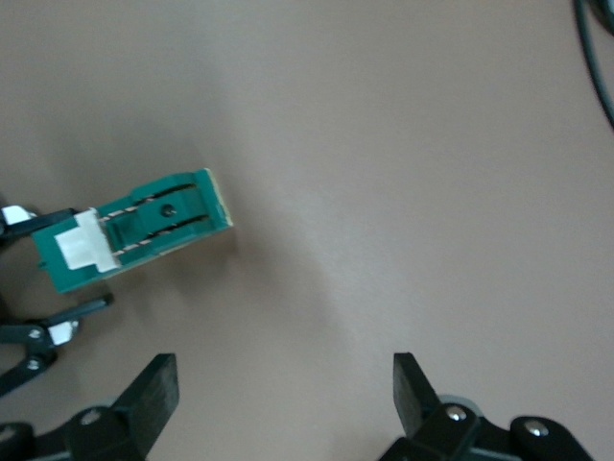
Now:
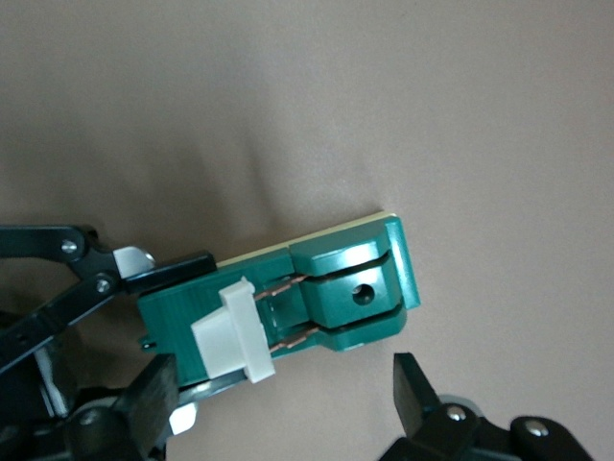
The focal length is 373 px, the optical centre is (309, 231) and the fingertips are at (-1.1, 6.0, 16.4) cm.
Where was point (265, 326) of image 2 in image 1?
[108, 237]
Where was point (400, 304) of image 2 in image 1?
[199, 218]
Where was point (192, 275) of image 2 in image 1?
[66, 216]
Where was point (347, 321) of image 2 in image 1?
[159, 228]
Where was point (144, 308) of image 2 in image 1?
[36, 240]
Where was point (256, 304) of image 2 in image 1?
[100, 223]
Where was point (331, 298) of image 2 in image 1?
[146, 214]
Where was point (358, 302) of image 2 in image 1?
[164, 215]
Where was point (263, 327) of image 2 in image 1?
[105, 236]
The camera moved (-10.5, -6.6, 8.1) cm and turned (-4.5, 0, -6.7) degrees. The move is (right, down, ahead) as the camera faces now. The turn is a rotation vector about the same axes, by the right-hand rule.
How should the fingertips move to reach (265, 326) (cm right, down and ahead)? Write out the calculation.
In image 1: (108, 237)
Lens distortion: small
Corrected for the turn = (108, 237) rotated by (4.5, 0, 6.7) degrees = (110, 184)
Disparity in x = 110 - 265 = -155 px
Pixels from centre = 110 - 309 = -199 px
Depth = (focal length * move right - pixels from centre * move ahead) / disparity = (373 * (-10.5) - (-199) * 8.1) / (-155) = (-3916.5 - (-1611.9)) / (-155) = -2304.6 / (-155) = 14.9 cm
Right of the camera = (x - centre x) * depth / focal length = (265 - 309) * 14.9 / 373 = -1.8 cm
Down from the camera = (y - centre y) * depth / focal length = (326 - 231) * 14.9 / 373 = 3.8 cm
From the fingertips = (right, down, depth) - fingertips = (-1.8, 3.8, 14.9) - (-1.1, 6.0, 16.4) = (-0.7, -2.2, -1.5) cm
Would the fingertips close on that exact spot? no
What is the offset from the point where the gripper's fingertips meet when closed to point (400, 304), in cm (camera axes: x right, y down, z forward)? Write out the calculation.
In image 1: (199, 218)
Lens distortion: small
Corrected for the turn = (199, 218) rotated by (4.5, 0, 6.7) degrees = (202, 176)
Disparity in x = 202 - 400 = -198 px
Pixels from centre = 202 - 309 = -107 px
Depth = (focal length * move right - pixels from centre * move ahead) / disparity = (373 * (-10.5) - (-107) * 8.1) / (-198) = (-3916.5 - (-866.7)) / (-198) = -3049.8 / (-198) = 15.4 cm
Right of the camera = (x - centre x) * depth / focal length = (400 - 309) * 15.4 / 373 = 3.8 cm
Down from the camera = (y - centre y) * depth / focal length = (304 - 231) * 15.4 / 373 = 3.0 cm
From the fingertips = (right, down, depth) - fingertips = (3.8, 3.0, 15.4) - (-1.1, 6.0, 16.4) = (4.9, -3.0, -1.0) cm
Would the fingertips close on that exact spot? no
